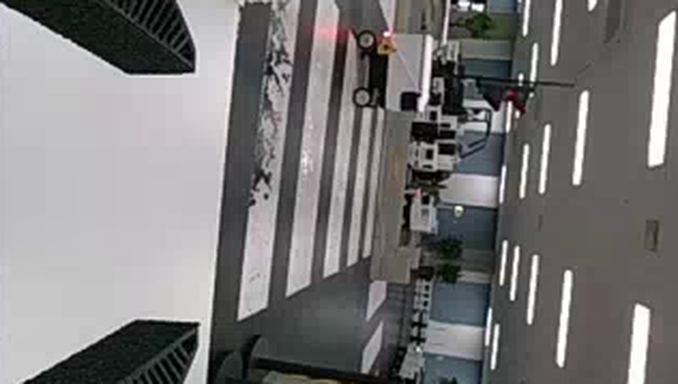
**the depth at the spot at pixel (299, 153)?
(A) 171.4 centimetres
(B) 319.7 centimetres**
B

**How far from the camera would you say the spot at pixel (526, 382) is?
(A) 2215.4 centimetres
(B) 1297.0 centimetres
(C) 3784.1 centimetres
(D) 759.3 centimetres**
D

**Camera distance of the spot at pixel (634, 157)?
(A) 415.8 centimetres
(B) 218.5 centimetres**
A

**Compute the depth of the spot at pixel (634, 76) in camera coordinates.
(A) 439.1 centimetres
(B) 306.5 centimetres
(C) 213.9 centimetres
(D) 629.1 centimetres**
A

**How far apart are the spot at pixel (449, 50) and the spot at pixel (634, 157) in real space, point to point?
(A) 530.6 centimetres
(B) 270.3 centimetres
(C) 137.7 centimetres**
A

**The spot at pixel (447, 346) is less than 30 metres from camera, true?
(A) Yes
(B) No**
A

